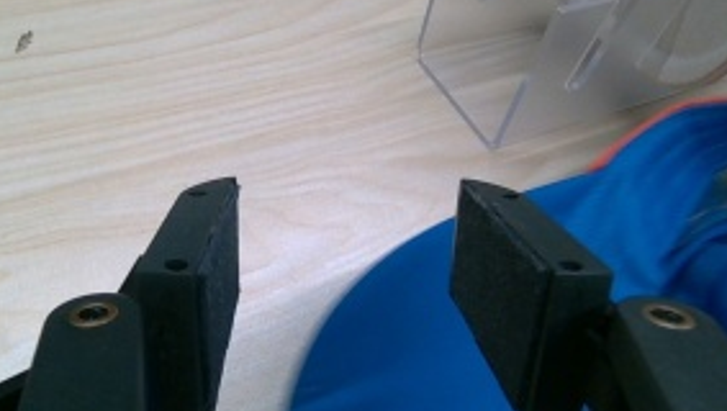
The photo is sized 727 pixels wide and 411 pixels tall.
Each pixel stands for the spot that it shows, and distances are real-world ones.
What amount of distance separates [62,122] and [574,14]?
0.197 m

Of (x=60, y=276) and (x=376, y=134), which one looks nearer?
(x=60, y=276)

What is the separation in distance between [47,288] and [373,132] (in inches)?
5.57

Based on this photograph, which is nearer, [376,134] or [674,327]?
[674,327]

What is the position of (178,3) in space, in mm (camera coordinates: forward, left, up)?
(278, 94, 102)

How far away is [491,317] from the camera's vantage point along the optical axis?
9.3cm

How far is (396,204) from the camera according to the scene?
8.71 inches

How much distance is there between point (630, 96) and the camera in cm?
26.7

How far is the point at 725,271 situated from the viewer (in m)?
0.205

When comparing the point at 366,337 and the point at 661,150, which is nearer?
the point at 366,337

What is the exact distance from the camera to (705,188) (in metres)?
0.238

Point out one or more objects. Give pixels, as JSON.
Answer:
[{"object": "clear plastic stand", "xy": [589, 21]}]

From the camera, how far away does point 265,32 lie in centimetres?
27.4

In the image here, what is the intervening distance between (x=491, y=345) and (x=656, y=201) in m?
0.161

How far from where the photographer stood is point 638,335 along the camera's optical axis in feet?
0.229

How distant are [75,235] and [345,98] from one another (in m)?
0.128

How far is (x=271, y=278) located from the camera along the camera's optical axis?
0.192m

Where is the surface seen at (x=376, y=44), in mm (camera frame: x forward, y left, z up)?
(281, -6, 79)
